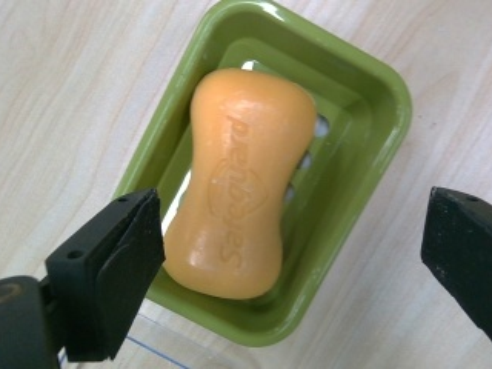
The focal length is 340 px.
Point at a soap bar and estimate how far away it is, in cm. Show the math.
Pixel: (251, 109)
Edge pixels: (216, 296), (261, 73)
Apparent span = √((261 - 216)² + (296 - 73)²) = 227 px
Real span ≈ 8.9 cm
Depth = focal length · real span / apparent span = 340 · 8.9 / 227 = 13.3 cm
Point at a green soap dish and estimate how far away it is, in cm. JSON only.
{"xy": [251, 36], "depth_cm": 14.6}
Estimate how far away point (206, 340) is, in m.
0.172
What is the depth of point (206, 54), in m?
0.135
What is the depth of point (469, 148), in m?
0.167
